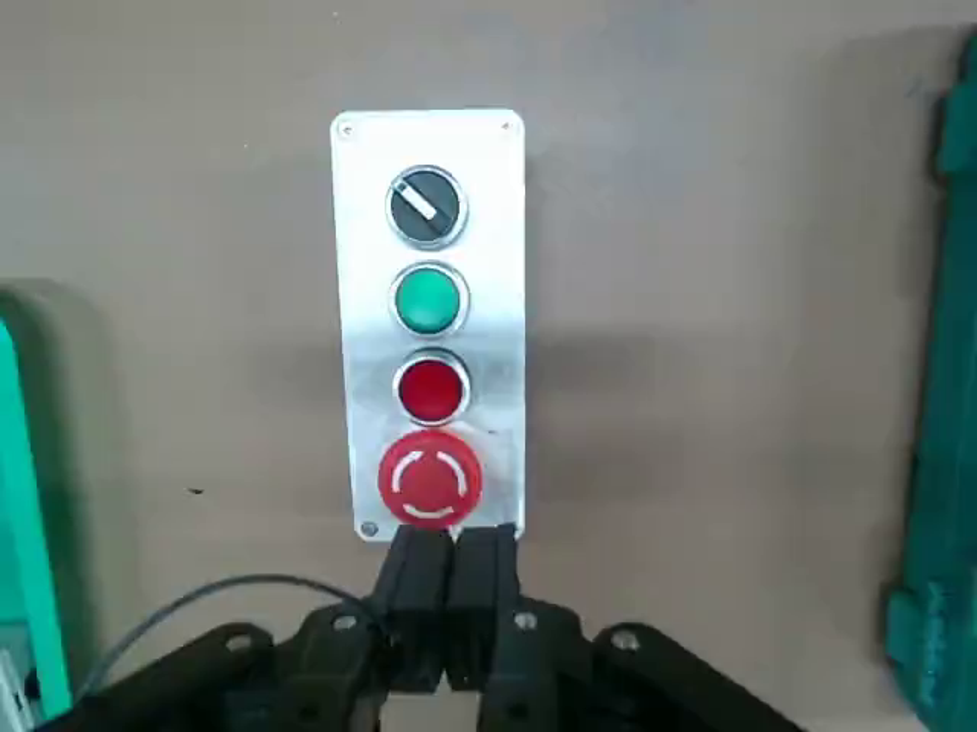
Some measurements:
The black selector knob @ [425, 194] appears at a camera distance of 20.7 cm.
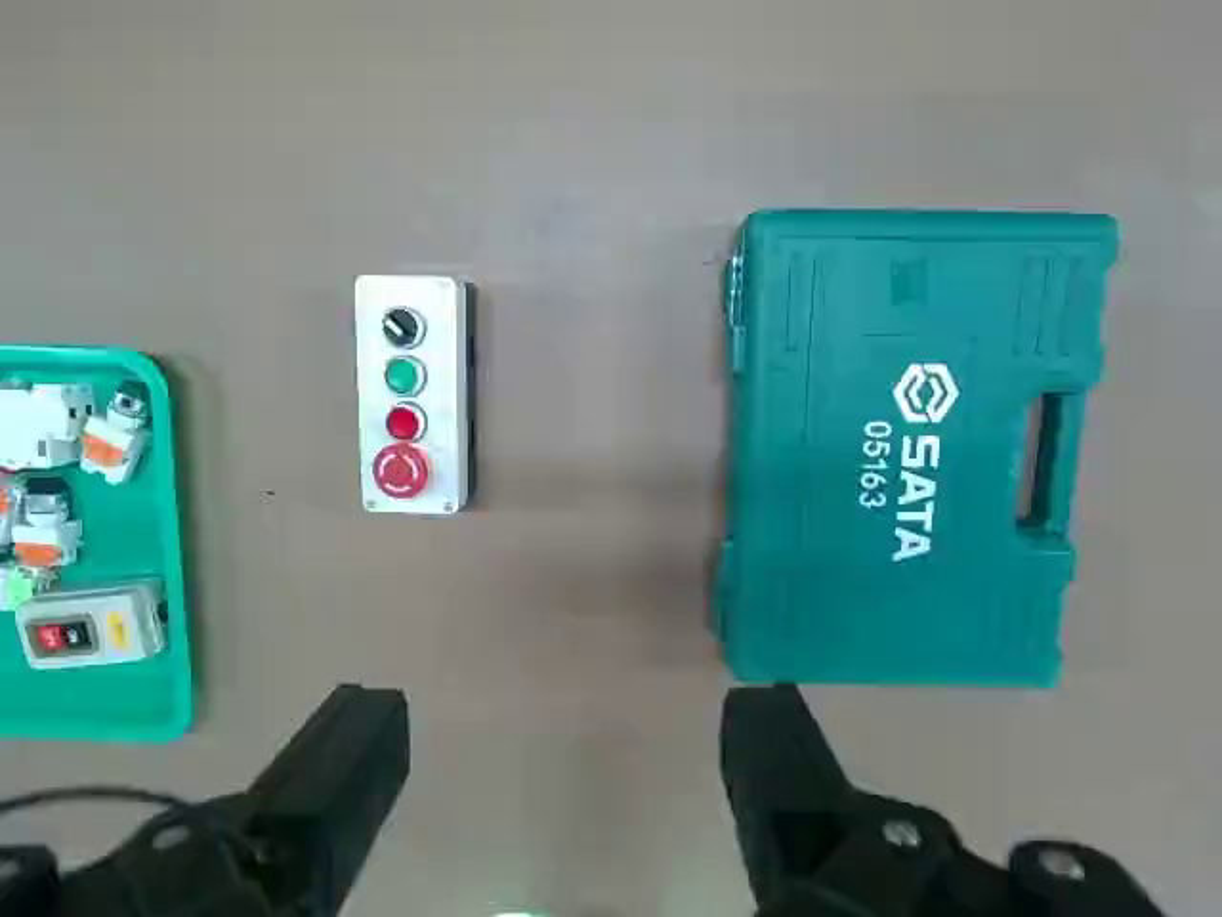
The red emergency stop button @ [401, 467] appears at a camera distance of 51.7 cm.
